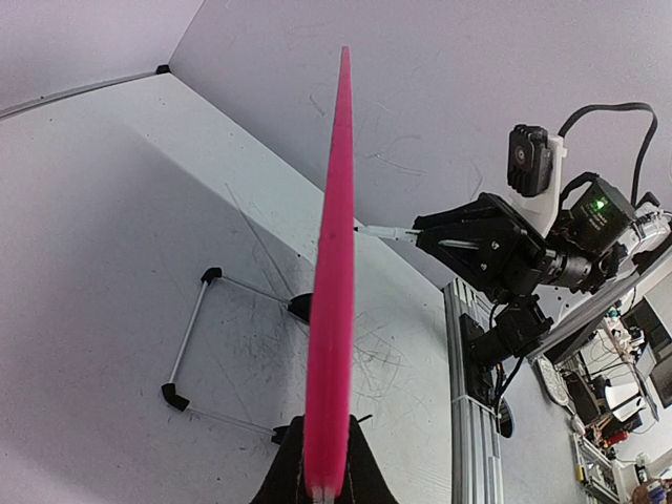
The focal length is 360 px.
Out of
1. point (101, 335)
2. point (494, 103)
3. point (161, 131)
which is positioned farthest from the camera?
point (494, 103)

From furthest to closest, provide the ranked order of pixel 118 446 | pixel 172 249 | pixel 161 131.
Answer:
pixel 161 131 > pixel 172 249 > pixel 118 446

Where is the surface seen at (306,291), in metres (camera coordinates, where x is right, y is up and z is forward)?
(-0.026, -0.057, 0.443)

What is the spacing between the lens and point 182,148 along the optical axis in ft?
1.534

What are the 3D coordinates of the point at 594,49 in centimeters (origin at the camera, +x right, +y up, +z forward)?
(47.7, 34.8, 44.6)

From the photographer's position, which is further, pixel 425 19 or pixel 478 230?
pixel 425 19

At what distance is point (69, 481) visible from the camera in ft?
0.513

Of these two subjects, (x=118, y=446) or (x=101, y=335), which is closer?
(x=118, y=446)

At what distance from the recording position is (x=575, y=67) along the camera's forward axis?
472 millimetres

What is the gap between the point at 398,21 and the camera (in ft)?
1.684

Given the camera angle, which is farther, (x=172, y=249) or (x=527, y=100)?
(x=527, y=100)

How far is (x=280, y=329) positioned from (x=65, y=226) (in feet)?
0.805

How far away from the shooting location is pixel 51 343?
207mm

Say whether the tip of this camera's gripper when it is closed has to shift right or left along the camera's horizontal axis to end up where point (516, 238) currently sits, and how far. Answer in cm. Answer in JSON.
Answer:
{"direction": "right", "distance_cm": 14.9}

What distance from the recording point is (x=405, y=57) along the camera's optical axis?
541 mm

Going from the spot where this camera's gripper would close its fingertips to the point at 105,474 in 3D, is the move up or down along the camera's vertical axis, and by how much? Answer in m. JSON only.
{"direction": "down", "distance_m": 0.104}

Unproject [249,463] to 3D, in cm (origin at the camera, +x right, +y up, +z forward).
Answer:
(-6.4, -17.9, 25.2)

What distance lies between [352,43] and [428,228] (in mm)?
431

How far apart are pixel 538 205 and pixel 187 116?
51.6 cm

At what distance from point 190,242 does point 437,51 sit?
49.0cm

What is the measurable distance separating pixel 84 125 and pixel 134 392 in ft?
1.096

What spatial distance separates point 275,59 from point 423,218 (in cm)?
46.9

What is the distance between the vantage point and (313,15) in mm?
535

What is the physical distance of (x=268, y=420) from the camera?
29.1cm

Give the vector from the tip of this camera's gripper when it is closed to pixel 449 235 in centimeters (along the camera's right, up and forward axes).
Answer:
(9.7, 5.9, 17.8)

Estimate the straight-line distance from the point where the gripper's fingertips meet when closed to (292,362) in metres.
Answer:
0.272

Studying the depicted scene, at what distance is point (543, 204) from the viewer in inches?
10.02
